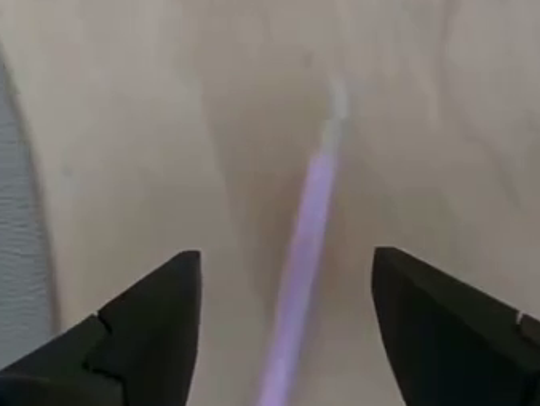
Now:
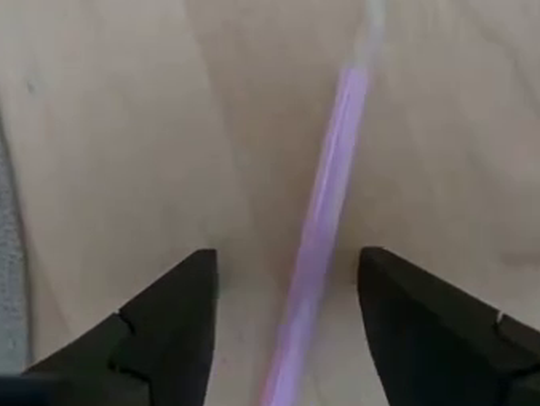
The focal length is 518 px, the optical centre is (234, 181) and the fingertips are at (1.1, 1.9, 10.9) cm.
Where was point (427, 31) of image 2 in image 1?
[416, 131]
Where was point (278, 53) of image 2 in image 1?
[282, 143]
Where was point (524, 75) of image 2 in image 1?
[506, 172]
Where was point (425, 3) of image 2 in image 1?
[415, 108]
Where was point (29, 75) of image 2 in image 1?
[66, 162]
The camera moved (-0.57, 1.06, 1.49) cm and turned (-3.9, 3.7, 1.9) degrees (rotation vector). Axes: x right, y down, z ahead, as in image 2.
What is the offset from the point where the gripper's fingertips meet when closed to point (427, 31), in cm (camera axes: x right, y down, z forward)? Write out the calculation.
Same point in image 1: (416, 131)
Lens distortion: small
Corrected for the turn = (416, 131) rotated by (3.9, -3.7, -1.9) degrees = (378, 91)
Shift in y = 91 - 31 = 60 px
Pixels from centre = 91 - 181 = -90 px
Depth = (focal length × move down - pixels from centre × move ahead) / shift = (518 × 1.06 - (-90) × 1.49) / 60 = (549.08 - (-134.1)) / 60 = 683.18 / 60 = 11.4 cm
Right of the camera = (x - centre x) × depth / focal length = (427 - 234) × 11.4 / 518 = 4.2 cm
Down from the camera = (y - centre y) × depth / focal length = (31 - 181) × 11.4 / 518 = -3.3 cm
Offset = (right, down, depth) - fingertips = (4.2, -3.3, 11.4) - (1.1, 1.9, 10.9) = (3.1, -5.2, 0.5) cm
If I closed now, would that point be between the fingertips? no
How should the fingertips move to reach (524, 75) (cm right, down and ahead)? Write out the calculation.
Same point in image 1: (506, 172)
Lens distortion: small
Corrected for the turn = (506, 172) rotated by (3.9, -3.7, -1.9) degrees = (465, 129)
Shift in x = 465 - 524 = -59 px
Pixels from centre = 465 - 234 = 231 px
Depth = (focal length × move right - pixels from centre × move ahead) / shift = (518 × (-0.57) - 231 × 1.49) / (-59) = (-295.26 - 344.19) / (-59) = -639.45 / (-59) = 10.8 cm
Right of the camera = (x - centre x) × depth / focal length = (524 - 234) × 10.8 / 518 = 6.0 cm
Down from the camera = (y - centre y) × depth / focal length = (75 - 181) × 10.8 / 518 = -2.2 cm
Offset = (right, down, depth) - fingertips = (6.0, -2.2, 10.8) - (1.1, 1.9, 10.9) = (4.9, -4.1, -0.1) cm
If I closed now, would that point be between the fingertips? no
